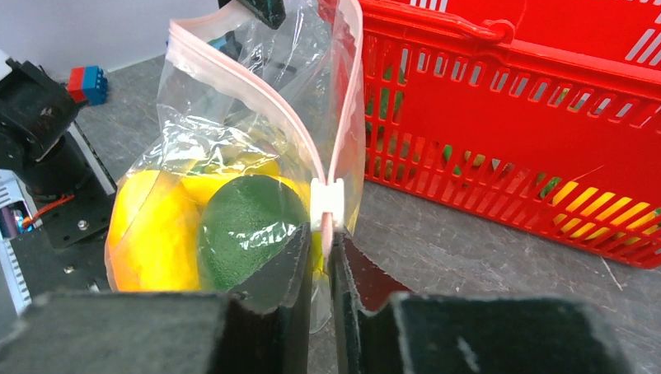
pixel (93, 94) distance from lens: 537 millimeters
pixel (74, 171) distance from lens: 414 millimeters
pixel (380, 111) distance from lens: 376 millimeters
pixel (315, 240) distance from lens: 124 millimeters
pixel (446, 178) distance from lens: 405 millimeters
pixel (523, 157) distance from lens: 342 millimeters
